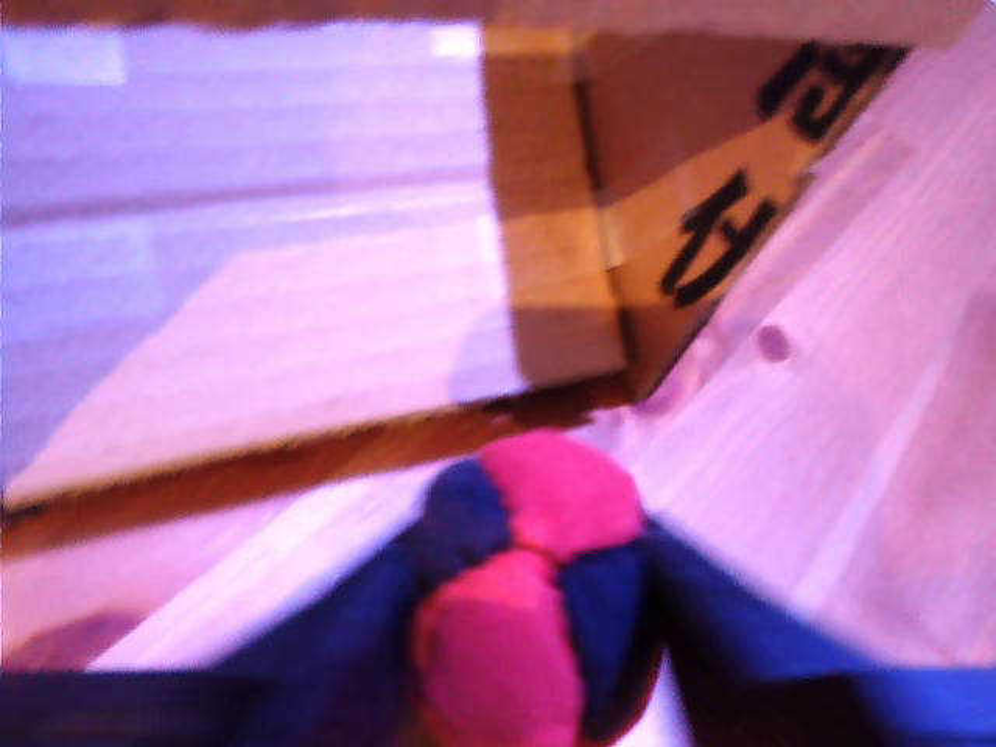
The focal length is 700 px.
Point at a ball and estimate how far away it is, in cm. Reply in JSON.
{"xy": [537, 609], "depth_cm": 8.8}
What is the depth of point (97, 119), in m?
0.135
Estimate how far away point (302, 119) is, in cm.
15.0
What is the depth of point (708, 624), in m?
0.086
